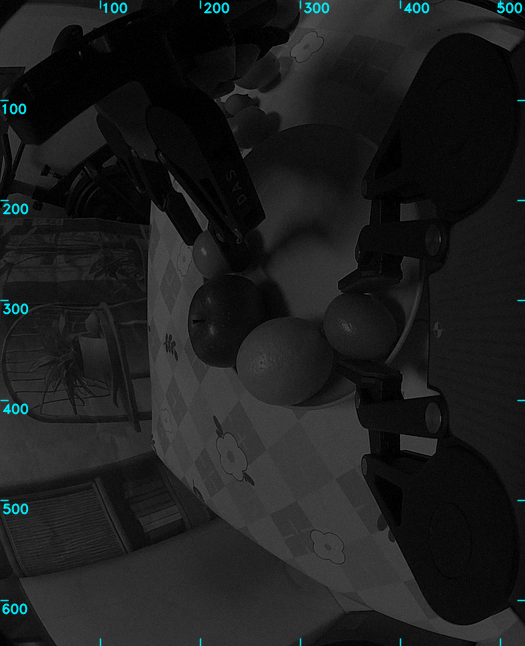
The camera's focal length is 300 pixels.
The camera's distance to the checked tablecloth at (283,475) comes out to 25cm.
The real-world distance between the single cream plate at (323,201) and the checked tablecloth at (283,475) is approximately 23cm.
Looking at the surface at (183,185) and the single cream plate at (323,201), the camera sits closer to the surface at (183,185).
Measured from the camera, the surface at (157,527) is 55cm away.
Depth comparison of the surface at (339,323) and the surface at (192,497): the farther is the surface at (192,497).
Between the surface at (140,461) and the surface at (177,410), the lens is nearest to the surface at (177,410).
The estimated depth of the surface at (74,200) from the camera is 105cm.
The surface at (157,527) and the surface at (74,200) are 131cm apart.
